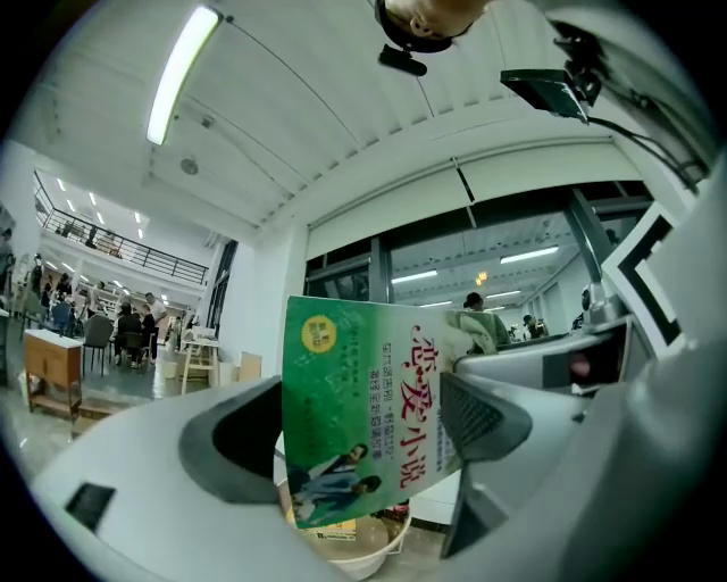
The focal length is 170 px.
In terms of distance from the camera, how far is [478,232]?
96.32 inches

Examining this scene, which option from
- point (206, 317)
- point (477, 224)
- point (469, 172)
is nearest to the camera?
point (469, 172)

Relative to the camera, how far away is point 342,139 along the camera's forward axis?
48.42 inches

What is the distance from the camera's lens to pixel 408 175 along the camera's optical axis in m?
1.310

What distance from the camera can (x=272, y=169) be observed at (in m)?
1.458

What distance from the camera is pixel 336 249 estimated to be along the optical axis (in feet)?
5.334

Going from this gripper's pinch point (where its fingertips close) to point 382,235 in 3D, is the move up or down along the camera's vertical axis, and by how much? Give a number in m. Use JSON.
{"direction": "up", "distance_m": 0.564}

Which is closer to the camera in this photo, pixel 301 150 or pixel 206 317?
pixel 301 150

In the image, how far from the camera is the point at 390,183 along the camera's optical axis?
4.606 feet

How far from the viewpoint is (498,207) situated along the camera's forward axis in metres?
1.133

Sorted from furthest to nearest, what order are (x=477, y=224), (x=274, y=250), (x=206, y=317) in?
(x=206, y=317) > (x=274, y=250) > (x=477, y=224)

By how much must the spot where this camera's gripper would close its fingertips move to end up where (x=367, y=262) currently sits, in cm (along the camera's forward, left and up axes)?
(130.9, -2.7, 31.4)

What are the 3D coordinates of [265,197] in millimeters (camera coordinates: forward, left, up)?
(1822, 1238, 1213)

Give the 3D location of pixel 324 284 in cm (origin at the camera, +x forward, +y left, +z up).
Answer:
(174.3, 40.4, 8.6)

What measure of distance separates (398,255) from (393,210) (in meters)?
2.011

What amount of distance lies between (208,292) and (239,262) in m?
3.934

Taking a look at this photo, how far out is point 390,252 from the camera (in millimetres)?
1580

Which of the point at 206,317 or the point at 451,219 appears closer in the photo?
the point at 451,219

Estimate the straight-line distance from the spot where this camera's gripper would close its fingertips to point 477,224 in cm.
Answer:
158.8

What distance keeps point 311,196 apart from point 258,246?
1.342m

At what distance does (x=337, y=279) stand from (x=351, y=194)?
2.812 feet

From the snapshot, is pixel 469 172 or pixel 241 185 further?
pixel 241 185

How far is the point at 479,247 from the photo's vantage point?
9.408 feet

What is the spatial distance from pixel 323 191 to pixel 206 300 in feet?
20.888

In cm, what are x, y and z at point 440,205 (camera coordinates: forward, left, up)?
(112.6, -57.1, 65.4)

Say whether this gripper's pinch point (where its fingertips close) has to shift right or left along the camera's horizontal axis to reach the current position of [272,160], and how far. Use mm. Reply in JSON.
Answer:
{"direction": "left", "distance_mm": 932}

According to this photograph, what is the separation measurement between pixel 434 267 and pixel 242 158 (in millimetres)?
3704
